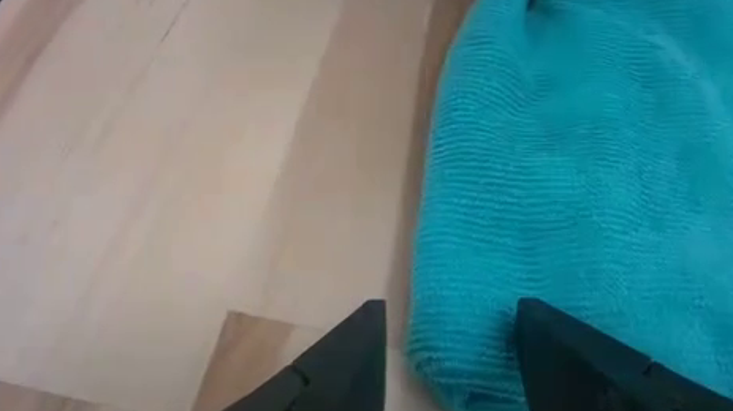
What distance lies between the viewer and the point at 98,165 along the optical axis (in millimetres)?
138

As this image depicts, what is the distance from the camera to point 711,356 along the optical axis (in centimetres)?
11.1

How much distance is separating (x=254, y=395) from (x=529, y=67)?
12.3 cm

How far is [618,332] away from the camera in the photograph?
111 millimetres

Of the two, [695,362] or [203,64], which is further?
[203,64]

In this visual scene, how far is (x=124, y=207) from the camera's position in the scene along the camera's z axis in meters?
0.13

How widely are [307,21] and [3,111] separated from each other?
0.291 ft

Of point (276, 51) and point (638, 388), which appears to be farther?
point (276, 51)

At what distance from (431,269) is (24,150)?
0.357 feet

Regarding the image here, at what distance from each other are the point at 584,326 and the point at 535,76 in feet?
0.28

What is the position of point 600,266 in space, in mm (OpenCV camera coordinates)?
(56, 14, 118)

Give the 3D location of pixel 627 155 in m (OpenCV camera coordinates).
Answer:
(0.071, -0.013, 0.135)

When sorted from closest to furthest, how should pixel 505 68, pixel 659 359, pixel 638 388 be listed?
pixel 638 388, pixel 659 359, pixel 505 68

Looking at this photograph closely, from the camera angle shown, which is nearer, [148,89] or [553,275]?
[553,275]

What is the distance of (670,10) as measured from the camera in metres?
0.16

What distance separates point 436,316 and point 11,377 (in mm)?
90

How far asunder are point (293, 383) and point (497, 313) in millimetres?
59

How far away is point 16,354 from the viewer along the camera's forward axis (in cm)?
11.2

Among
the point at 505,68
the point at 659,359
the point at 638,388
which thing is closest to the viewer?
the point at 638,388

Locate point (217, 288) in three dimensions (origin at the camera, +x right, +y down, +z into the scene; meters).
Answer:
(-0.035, 0.020, 0.122)

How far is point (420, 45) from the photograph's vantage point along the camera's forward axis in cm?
16.7

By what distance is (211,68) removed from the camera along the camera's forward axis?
6.16 inches

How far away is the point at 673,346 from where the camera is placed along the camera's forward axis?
0.11 meters
